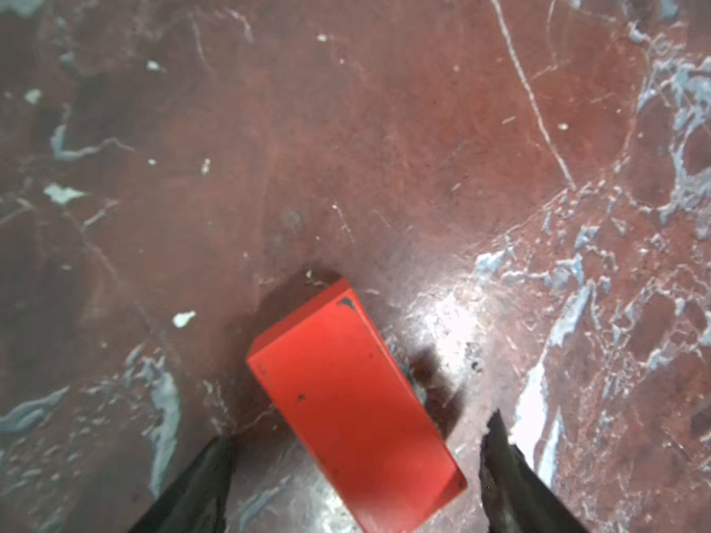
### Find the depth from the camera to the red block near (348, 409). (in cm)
9 cm.

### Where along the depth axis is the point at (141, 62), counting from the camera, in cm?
8 cm.

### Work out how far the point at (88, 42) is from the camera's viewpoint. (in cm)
8 cm.

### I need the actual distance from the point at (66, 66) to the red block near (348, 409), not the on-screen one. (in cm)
10 cm.

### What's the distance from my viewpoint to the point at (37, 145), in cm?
8 cm.

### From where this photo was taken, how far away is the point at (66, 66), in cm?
8 cm.

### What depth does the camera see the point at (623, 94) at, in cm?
11 cm.

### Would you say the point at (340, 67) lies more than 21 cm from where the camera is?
No.

